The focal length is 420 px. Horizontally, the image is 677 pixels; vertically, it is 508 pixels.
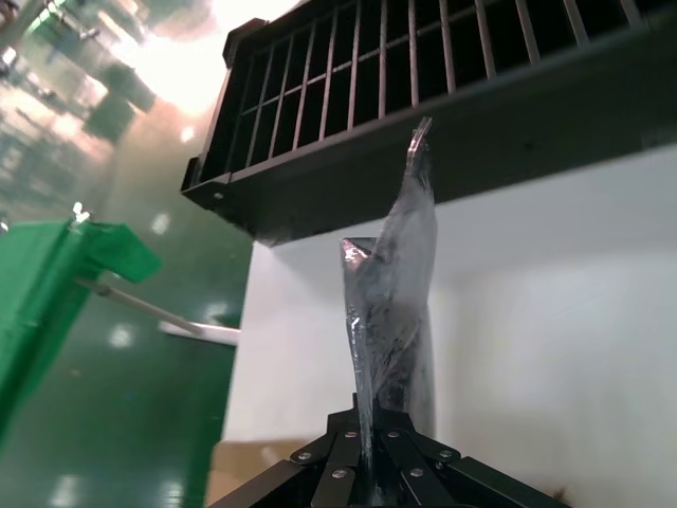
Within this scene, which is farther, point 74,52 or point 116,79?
point 74,52

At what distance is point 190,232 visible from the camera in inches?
84.09

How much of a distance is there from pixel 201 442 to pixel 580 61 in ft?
5.138

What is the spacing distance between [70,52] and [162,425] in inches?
213.59

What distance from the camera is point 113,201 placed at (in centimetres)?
274.1

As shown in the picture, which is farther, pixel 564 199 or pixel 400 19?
pixel 400 19

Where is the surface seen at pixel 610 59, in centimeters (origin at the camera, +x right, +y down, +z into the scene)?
(21.9, -15.4, 32.8)

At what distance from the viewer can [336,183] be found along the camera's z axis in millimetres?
494

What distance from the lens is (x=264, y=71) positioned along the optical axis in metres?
0.666

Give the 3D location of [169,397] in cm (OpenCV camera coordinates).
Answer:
(-66.5, 58.0, 164.7)

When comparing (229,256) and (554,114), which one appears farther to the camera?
(229,256)

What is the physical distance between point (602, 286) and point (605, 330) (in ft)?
0.140

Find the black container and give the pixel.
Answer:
(444, 94)

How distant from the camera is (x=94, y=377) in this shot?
6.529 feet

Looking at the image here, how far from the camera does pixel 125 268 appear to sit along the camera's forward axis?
3.852 ft

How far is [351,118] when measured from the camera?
0.476 metres

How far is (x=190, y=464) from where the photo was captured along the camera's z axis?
1.456 meters

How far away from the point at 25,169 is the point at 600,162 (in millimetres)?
4786
